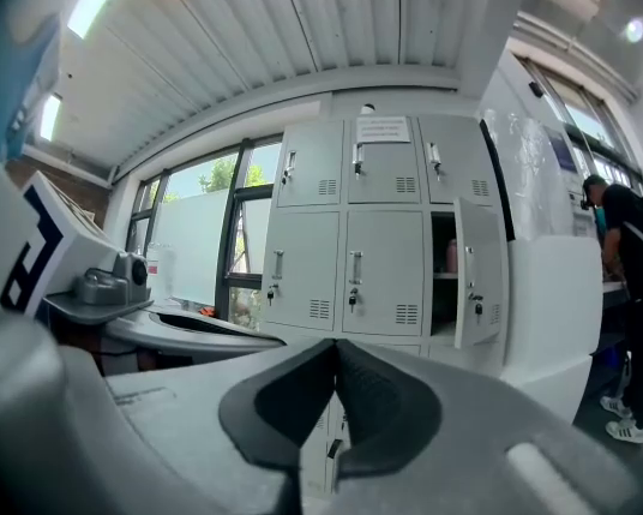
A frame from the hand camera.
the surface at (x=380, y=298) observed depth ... 57.7 centimetres
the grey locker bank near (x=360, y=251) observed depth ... 61.3 centimetres
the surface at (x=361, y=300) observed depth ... 59.4 centimetres
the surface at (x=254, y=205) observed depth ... 170.8 centimetres
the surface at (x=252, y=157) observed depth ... 184.6 centimetres
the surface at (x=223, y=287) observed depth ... 165.3 centimetres
